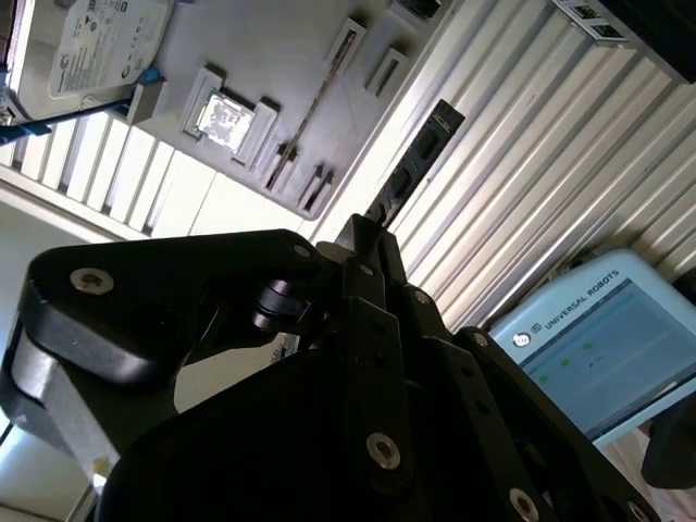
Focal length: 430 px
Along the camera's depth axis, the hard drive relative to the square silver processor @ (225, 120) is closer.
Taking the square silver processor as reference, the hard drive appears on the left side in the photo.
